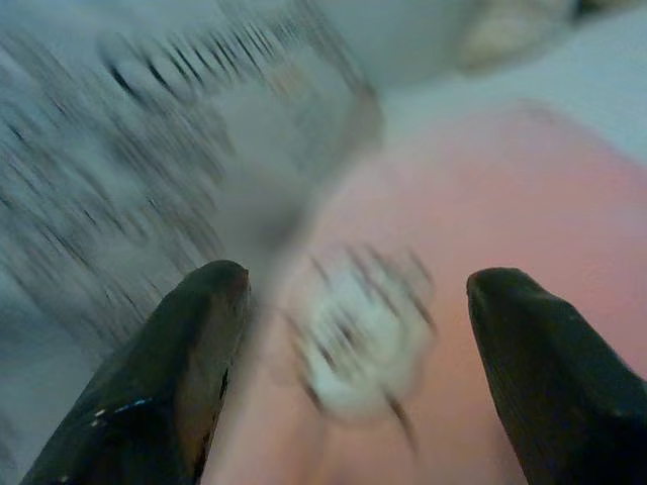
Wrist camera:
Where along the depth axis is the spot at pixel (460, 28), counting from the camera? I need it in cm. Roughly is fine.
Roughly 85cm.
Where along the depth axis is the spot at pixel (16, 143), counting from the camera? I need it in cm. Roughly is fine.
Roughly 24cm.
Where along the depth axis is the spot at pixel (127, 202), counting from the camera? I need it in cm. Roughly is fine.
Roughly 28cm.
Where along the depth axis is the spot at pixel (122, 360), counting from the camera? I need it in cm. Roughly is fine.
Roughly 6cm.
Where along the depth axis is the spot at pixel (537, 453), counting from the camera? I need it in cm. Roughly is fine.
Roughly 7cm.
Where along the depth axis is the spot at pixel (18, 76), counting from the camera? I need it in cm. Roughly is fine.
Roughly 26cm.
